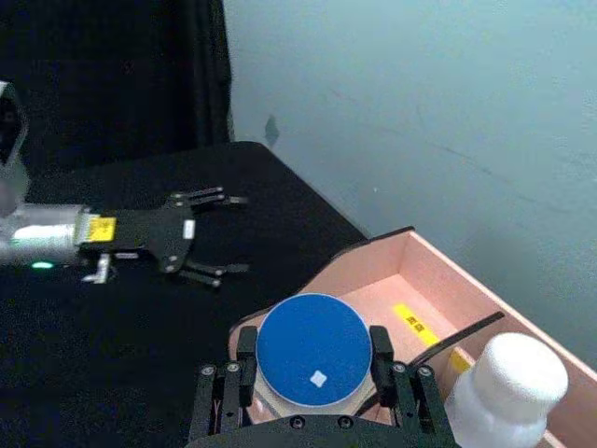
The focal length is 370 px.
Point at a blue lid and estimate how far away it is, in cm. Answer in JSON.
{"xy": [313, 343], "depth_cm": 15.3}
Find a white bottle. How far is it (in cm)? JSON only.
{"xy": [500, 401], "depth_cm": 17.1}
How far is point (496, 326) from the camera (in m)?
0.27
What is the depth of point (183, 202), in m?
0.36
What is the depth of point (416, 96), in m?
0.42
